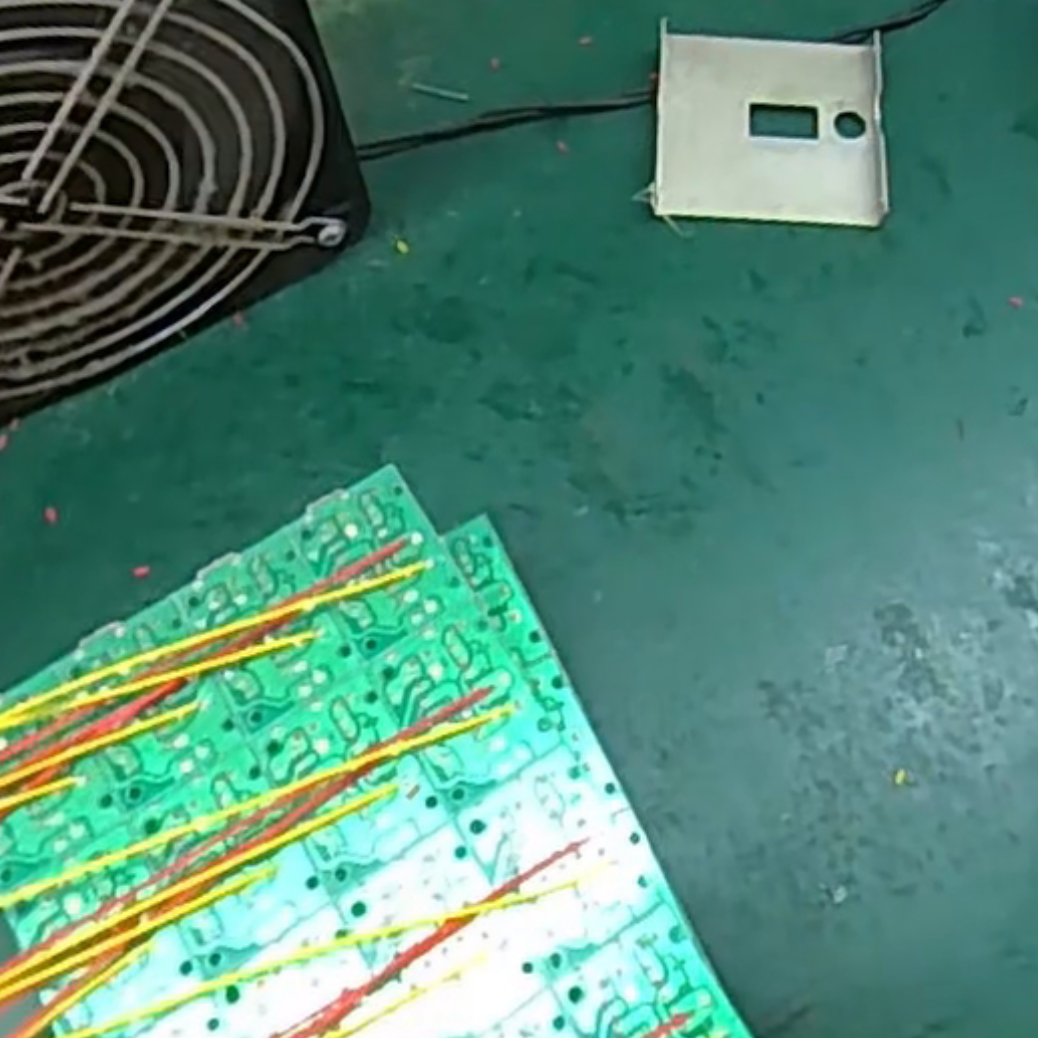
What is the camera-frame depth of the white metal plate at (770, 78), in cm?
39.2
